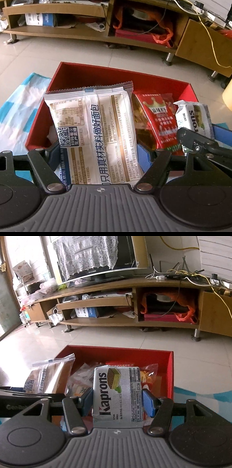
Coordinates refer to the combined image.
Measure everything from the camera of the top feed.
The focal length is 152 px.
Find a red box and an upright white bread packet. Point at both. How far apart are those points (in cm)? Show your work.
Red box: at (117, 74), depth ≈ 29.3 cm
Upright white bread packet: at (93, 132), depth ≈ 13.7 cm
Difference in the image plane ≈ 9.8 cm
Depth difference = 29.3 − 13.7 = 15.6 cm
Total distance = √(difference in the image plane² + depth difference²) = √(9.8² + 15.6²) = 18.4 cm
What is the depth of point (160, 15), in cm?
66.9
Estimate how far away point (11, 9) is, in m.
0.677
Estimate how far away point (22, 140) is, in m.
0.243
